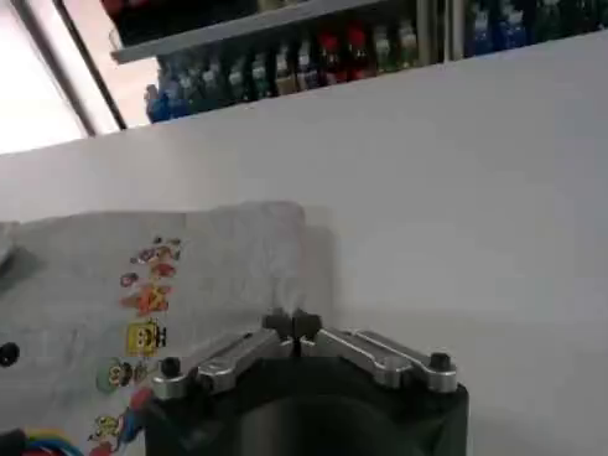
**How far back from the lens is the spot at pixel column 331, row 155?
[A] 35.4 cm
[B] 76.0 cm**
[A] 35.4 cm

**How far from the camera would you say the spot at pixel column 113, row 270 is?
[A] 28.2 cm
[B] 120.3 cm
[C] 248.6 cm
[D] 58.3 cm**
[A] 28.2 cm

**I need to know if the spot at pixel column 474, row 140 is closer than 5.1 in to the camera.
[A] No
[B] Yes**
[A] No

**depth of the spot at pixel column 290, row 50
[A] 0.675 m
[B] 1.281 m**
[B] 1.281 m

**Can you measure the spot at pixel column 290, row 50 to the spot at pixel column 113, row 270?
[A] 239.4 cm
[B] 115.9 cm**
[B] 115.9 cm

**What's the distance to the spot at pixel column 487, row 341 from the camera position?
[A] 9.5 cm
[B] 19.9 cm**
[B] 19.9 cm

